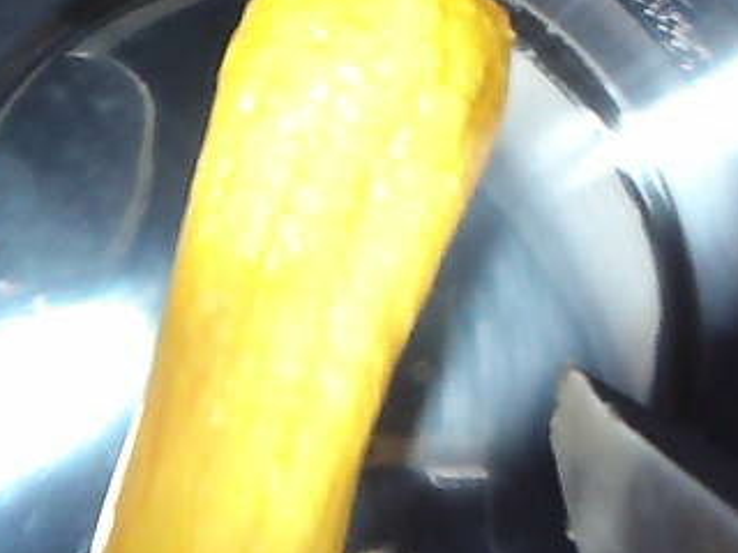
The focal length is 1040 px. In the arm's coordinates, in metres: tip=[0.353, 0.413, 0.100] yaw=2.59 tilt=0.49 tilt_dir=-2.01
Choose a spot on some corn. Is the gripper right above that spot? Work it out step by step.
Corn: at (360, 93)
Going straight down, the gripper lands at: (252, 393)
Error right in the picture ≈ 0.012 m
Error up in the picture ≈ 0.038 m
Picture right, in the arm's axes = (cos(yaw), sin(yaw)) = (cos(2.59), sin(2.59)) = (-0.852, 0.524)
Picture up, in the arm's axes = (-sin(yaw), cos(yaw)) = (-0.524, -0.852)
Move = error right × picture right + error up × picture up = 0.012 × (-0.852, 0.524) + 0.038 × (-0.524, -0.852) = (-0.030, -0.026) m
Goal = tip + move = (0.353, 0.413) + (-0.030, -0.026) = (0.323, 0.387) m
Distance to move = √((-0.030)² + (-0.026)²) = 0.040 m
Lined up (within 0.02 m)? 0.040 ≥ 0.02, so no
